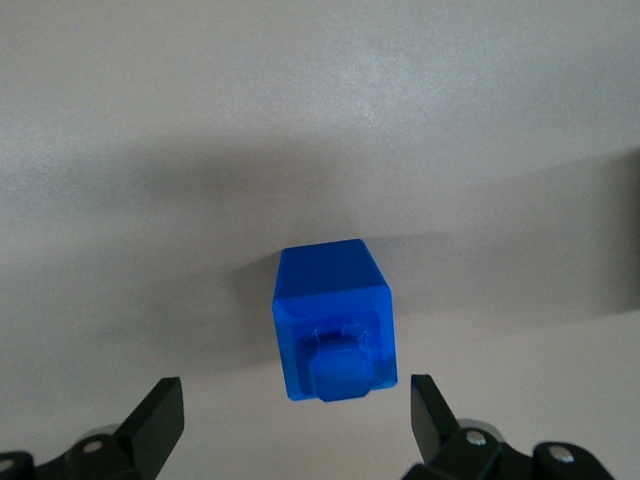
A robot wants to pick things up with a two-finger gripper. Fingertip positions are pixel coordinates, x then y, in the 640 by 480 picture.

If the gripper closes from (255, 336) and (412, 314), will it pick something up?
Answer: Yes

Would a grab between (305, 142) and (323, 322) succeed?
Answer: No

